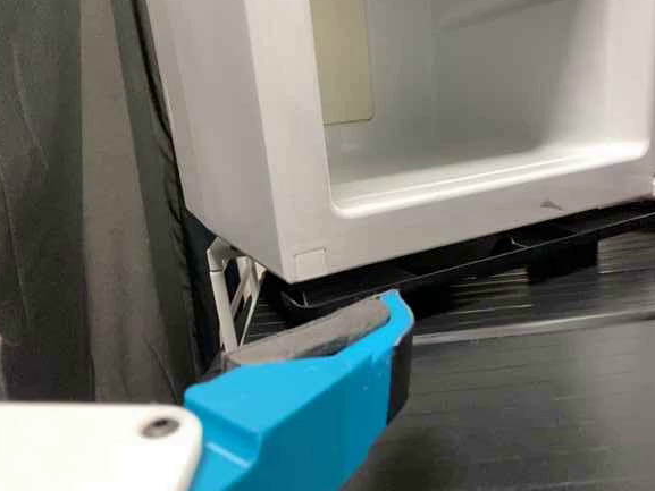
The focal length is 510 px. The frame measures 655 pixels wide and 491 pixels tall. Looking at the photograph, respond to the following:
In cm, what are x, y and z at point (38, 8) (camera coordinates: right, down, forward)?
(-37.6, -30.8, 66.3)

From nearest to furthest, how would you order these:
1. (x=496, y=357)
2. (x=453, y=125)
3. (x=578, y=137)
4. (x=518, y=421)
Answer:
(x=518, y=421)
(x=496, y=357)
(x=578, y=137)
(x=453, y=125)

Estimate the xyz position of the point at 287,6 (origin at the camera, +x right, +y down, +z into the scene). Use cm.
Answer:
(-1.9, -11.6, 24.9)

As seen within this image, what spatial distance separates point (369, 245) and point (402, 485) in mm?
144

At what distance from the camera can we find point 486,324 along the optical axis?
0.994ft

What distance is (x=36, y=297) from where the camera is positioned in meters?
0.67

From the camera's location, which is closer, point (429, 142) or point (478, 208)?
point (478, 208)

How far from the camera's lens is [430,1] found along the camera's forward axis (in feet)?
1.88

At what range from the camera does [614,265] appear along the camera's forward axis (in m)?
0.37

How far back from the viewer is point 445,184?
34.4cm

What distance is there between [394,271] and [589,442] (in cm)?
15.1

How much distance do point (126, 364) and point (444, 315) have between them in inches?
23.10

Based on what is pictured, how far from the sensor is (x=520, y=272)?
37.5 centimetres

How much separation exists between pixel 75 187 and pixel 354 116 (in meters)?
0.41

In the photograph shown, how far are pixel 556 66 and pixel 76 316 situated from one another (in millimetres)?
657

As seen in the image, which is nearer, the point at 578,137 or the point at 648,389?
the point at 648,389

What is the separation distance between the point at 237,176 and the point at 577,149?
0.30 meters

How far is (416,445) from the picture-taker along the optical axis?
0.21 m

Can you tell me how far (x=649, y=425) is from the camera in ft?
0.66

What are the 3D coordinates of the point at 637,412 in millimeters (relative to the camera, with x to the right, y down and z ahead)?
(126, 68, 209)

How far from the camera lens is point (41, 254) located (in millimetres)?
670

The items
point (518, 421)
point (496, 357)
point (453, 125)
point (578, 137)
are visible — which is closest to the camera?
point (518, 421)

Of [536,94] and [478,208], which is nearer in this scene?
[478,208]
